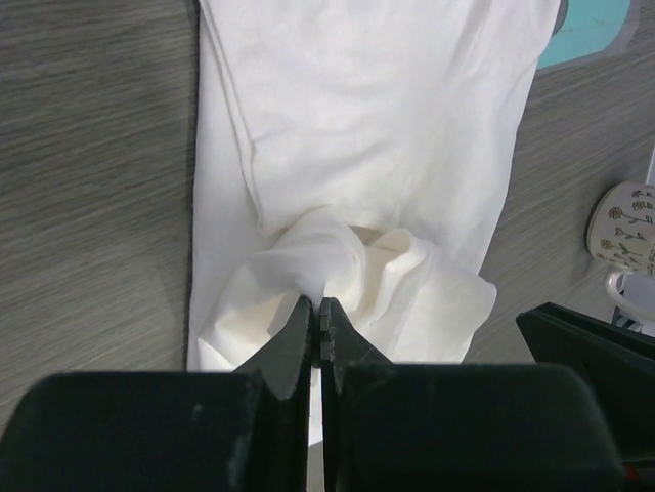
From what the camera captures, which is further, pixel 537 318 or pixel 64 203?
pixel 537 318

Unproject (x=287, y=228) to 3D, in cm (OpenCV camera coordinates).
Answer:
(-2.2, -1.0, 21.0)

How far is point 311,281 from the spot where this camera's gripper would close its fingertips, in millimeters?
17

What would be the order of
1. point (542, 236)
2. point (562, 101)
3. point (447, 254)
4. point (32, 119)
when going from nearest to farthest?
point (32, 119) < point (447, 254) < point (562, 101) < point (542, 236)

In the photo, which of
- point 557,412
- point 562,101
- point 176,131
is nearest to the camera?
point 557,412

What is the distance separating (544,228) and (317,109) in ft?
0.890

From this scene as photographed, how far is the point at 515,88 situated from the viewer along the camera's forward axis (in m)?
0.252

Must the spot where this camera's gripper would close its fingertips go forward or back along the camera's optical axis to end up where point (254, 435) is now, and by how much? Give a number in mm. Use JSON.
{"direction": "back", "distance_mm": 114}

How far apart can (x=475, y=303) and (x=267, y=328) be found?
148 millimetres

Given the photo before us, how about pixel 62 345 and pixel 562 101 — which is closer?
pixel 62 345

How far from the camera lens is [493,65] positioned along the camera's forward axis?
0.234 metres

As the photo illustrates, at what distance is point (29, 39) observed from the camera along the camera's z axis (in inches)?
5.54

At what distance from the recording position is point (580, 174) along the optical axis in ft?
1.211

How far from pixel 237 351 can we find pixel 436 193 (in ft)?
0.497

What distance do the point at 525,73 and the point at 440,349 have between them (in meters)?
0.185

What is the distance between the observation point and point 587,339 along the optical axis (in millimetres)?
210

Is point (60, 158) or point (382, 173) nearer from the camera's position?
point (60, 158)

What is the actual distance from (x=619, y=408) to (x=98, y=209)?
26.5 cm

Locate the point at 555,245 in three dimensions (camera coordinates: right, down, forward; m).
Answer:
(0.222, -0.003, 0.391)

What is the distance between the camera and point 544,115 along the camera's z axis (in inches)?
12.22

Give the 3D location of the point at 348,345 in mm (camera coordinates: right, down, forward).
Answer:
(5, 22, 91)

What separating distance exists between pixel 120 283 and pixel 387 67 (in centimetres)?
17.1

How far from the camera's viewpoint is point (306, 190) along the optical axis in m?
0.204

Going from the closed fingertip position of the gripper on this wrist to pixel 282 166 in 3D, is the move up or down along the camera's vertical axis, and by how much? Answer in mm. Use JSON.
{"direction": "up", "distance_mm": 58}

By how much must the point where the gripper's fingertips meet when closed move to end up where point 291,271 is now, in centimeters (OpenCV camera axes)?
(-1.2, -0.9, 1.6)

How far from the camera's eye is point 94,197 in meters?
0.169

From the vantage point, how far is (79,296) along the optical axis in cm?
18.0
